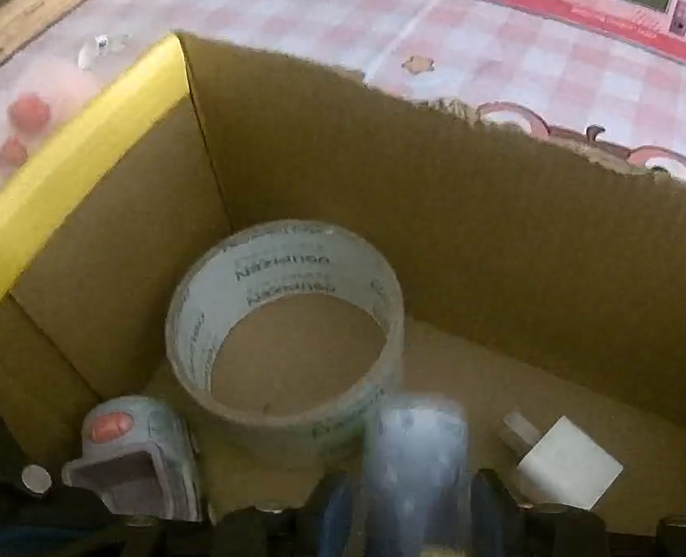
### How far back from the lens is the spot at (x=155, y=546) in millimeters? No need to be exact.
80

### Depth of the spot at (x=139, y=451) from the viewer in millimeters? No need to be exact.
174

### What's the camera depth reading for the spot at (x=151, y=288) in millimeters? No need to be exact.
221

